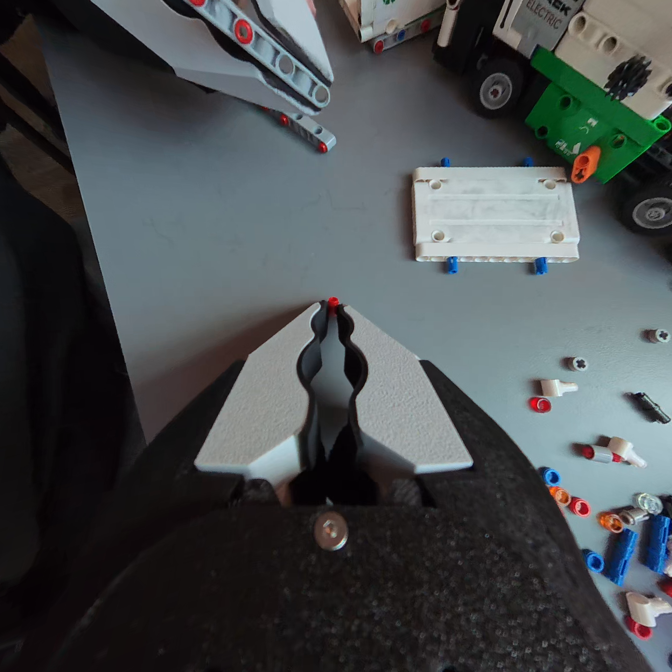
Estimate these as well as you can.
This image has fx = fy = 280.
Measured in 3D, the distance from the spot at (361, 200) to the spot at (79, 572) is 181 millimeters.
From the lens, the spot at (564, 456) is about 138 millimeters away.
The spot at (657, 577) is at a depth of 126 millimeters.
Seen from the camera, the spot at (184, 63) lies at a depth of 119 millimeters.
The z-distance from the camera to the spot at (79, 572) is 48 millimeters.
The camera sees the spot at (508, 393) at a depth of 145 millimeters.
